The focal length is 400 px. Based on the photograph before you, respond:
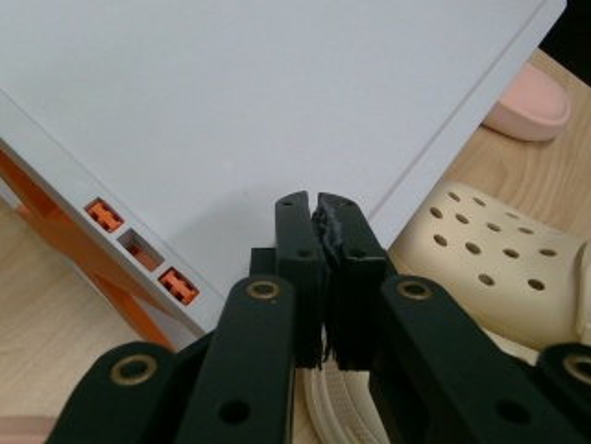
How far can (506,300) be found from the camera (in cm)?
24.8

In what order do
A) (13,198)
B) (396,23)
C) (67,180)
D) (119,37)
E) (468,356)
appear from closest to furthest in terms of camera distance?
(468,356) → (67,180) → (119,37) → (396,23) → (13,198)

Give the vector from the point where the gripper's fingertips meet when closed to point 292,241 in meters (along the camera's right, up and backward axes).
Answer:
(-0.004, 0.004, 0.032)

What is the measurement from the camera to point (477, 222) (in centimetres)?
27.0

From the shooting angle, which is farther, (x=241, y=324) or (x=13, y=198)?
(x=13, y=198)

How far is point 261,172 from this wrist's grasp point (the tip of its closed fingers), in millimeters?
26

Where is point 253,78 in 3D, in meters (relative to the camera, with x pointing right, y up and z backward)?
(-0.014, 0.048, -0.133)

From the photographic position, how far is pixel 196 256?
0.335 ft

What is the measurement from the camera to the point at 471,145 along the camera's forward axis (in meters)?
0.40

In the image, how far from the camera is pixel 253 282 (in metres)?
0.07

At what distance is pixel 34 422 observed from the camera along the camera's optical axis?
213 mm

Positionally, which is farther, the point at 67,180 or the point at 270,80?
the point at 270,80

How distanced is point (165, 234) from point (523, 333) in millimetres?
235

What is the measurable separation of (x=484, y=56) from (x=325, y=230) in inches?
4.90

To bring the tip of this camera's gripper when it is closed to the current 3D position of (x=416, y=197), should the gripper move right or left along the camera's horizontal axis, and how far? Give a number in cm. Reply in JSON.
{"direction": "right", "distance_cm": 3.4}

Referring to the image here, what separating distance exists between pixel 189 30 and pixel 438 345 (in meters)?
0.13

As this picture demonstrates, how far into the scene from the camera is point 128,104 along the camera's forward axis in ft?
0.38

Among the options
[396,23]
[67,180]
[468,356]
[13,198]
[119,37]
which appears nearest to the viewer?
[468,356]

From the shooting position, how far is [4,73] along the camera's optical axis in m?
0.11

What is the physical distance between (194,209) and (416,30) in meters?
0.12

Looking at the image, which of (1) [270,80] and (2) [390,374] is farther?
(1) [270,80]

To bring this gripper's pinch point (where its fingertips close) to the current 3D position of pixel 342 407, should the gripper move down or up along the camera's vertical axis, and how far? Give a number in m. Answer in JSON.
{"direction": "down", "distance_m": 0.110}

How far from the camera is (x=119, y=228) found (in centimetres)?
9.8

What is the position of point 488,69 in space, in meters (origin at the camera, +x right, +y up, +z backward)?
(0.077, 0.061, -0.164)

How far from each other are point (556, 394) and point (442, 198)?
22.9cm

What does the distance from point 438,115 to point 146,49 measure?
10.3cm

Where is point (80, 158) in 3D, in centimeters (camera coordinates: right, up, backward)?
(-5.9, 1.7, -10.6)
